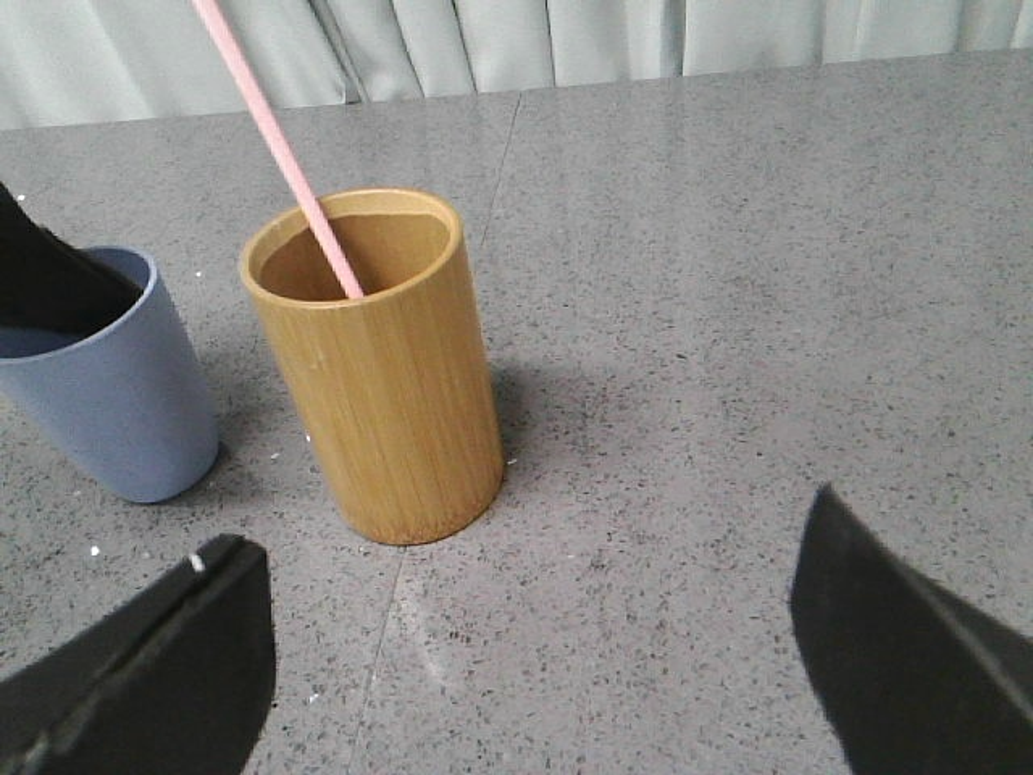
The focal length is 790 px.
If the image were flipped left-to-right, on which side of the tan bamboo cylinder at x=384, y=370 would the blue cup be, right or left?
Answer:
right
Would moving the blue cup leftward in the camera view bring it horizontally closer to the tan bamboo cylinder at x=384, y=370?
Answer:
no
